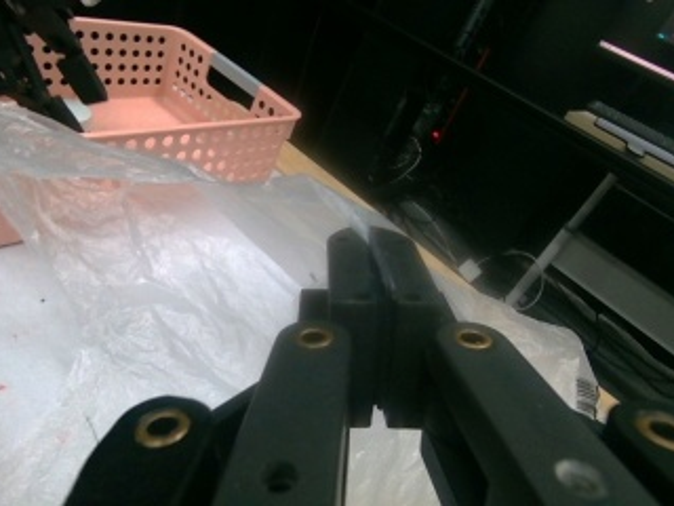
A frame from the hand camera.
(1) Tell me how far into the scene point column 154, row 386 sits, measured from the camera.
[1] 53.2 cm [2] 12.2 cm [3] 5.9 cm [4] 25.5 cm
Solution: 4
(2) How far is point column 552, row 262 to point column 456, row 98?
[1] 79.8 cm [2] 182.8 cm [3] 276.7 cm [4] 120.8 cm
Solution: 1
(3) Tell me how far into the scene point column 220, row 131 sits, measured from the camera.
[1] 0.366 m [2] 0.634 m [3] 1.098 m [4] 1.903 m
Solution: 1
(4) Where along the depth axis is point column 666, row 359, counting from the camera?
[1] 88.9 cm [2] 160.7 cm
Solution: 2
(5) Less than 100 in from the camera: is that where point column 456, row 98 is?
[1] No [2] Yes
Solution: 2
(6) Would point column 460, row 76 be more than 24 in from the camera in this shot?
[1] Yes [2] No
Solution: 1
